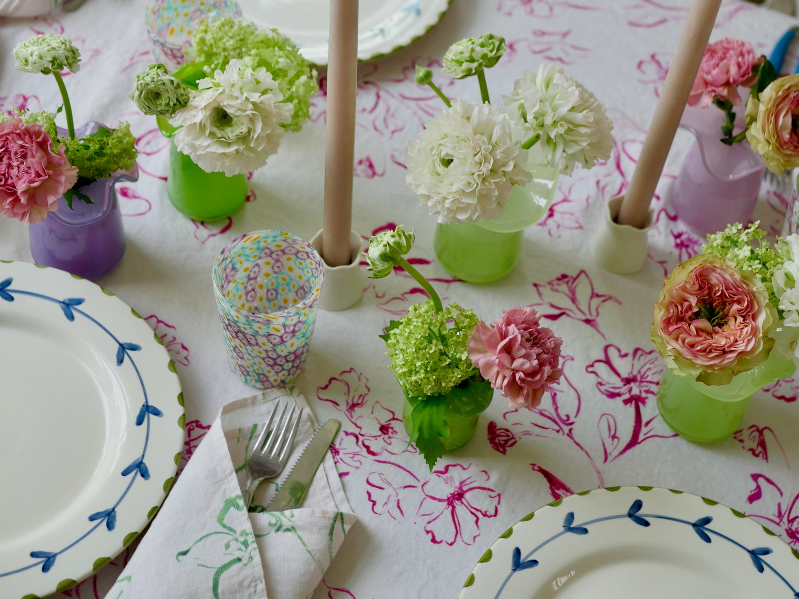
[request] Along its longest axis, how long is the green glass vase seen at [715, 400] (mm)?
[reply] 99 millimetres.
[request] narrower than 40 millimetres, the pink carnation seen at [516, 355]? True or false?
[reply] False.
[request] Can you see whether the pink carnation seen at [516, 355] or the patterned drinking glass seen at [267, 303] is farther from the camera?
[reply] The patterned drinking glass.
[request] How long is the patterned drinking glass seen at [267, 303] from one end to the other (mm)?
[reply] 108 millimetres.
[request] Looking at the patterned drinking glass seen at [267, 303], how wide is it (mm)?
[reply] 69 millimetres.
